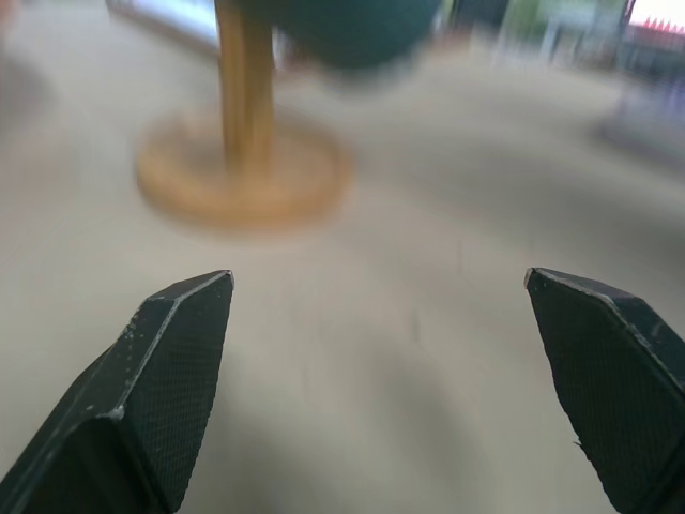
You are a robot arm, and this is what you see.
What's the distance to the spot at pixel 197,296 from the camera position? 7.9 centimetres
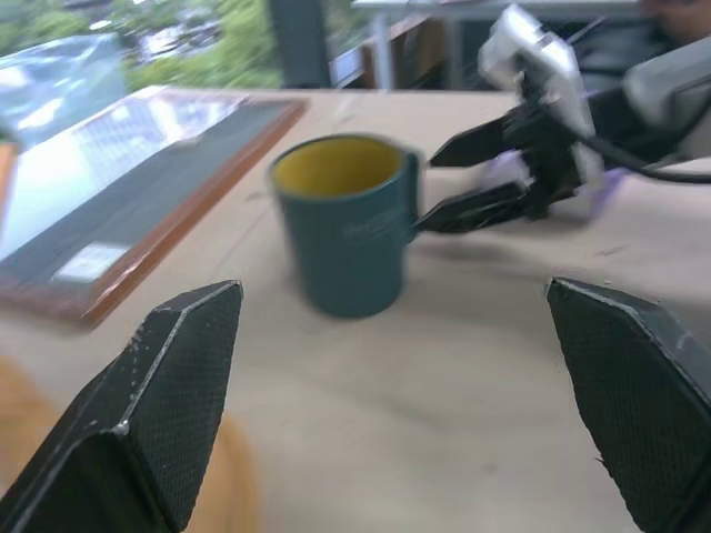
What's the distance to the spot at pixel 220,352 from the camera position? 8.8 centimetres
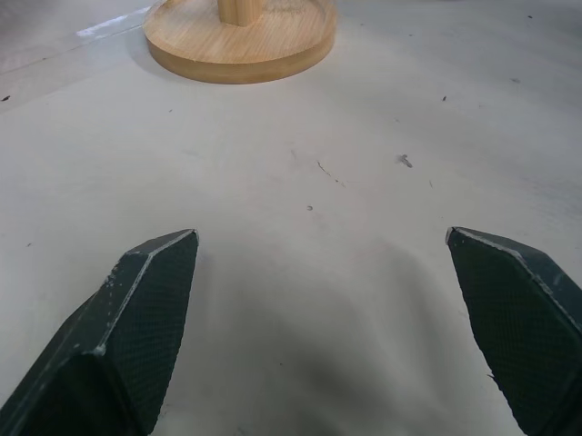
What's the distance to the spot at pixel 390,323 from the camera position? 11.2 centimetres
